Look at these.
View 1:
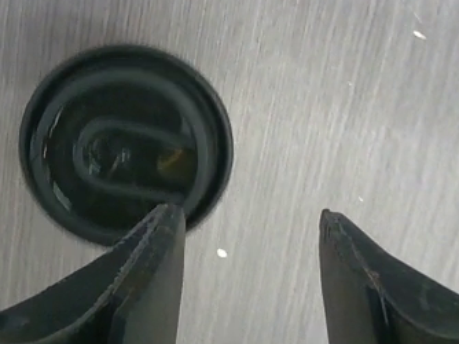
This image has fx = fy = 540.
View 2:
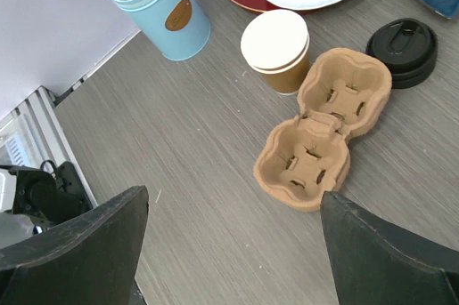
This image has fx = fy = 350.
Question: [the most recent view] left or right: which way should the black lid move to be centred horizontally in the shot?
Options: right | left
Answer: left

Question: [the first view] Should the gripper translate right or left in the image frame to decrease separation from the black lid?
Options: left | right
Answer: left

